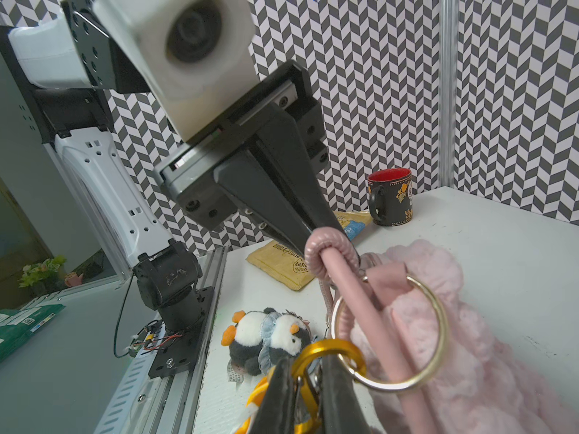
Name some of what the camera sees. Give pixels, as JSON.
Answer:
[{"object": "pale-pink fluffy bag", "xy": [452, 357]}]

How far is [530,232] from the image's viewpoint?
0.45m

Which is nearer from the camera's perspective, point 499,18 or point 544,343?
point 544,343

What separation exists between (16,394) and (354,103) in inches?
33.51

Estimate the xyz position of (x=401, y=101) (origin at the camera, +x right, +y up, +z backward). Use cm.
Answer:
(30.1, 29.1, -67.1)

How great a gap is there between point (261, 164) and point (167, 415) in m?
0.32

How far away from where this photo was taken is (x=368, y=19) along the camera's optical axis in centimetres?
59.3

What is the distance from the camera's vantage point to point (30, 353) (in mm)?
440

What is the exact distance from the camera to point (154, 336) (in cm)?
39.9

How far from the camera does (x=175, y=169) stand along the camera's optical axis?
12.5 cm

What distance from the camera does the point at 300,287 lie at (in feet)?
1.42

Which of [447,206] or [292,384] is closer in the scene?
[292,384]

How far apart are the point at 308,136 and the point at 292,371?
0.426ft

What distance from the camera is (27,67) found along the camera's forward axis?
269 millimetres

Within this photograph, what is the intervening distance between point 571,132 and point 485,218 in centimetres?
18.5

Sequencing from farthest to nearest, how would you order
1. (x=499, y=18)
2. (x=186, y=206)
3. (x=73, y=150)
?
(x=499, y=18)
(x=73, y=150)
(x=186, y=206)

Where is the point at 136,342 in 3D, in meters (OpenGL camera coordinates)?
(-0.255, -0.196, -0.393)

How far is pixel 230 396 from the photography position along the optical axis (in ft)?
0.94
